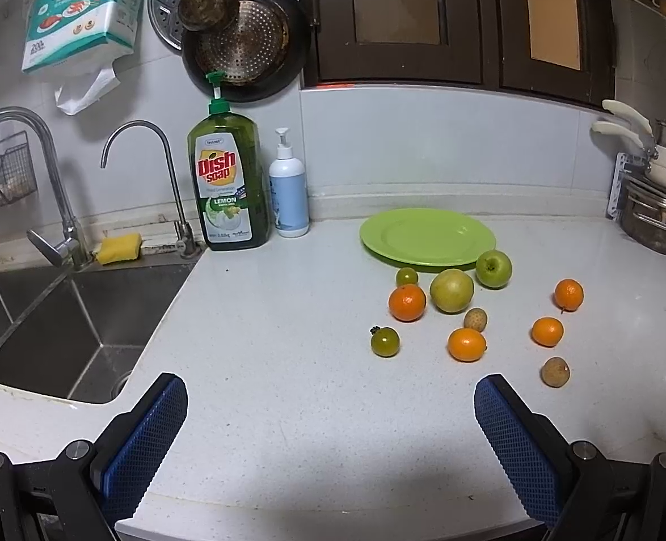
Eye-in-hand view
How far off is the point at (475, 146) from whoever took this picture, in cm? 60.1 centimetres.
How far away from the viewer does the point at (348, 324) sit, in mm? 378 millimetres.
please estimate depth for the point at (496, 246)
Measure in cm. 52.9 centimetres.
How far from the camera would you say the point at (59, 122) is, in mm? 532 millimetres.
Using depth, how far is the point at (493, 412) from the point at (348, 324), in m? 0.287 metres.
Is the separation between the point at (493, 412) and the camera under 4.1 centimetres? No.
